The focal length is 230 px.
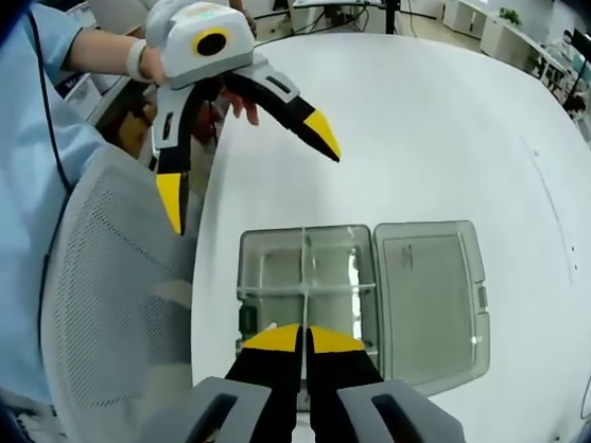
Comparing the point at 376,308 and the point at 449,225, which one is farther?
the point at 449,225

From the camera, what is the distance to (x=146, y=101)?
4.495ft

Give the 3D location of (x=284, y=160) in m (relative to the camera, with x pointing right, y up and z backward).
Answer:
(-0.014, 0.080, -0.288)

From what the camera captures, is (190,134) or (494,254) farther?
(494,254)

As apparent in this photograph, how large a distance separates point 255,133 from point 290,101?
0.522 feet

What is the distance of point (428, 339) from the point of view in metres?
0.153

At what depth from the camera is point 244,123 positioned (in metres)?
0.337

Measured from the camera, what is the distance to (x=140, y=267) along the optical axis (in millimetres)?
218

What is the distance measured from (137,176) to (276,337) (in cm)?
23.5

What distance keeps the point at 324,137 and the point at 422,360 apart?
0.216 m

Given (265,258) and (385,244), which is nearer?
(385,244)

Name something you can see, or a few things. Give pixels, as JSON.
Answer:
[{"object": "white mesh chair", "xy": [114, 318]}, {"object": "clear divider", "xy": [303, 304]}]

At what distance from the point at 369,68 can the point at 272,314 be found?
0.469 meters

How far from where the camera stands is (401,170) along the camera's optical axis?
0.833ft

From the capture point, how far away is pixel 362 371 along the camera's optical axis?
62 millimetres

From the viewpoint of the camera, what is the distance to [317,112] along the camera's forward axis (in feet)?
0.595

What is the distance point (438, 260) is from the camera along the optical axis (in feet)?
0.588

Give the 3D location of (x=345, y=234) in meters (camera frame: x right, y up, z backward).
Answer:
(0.044, -0.012, -0.195)
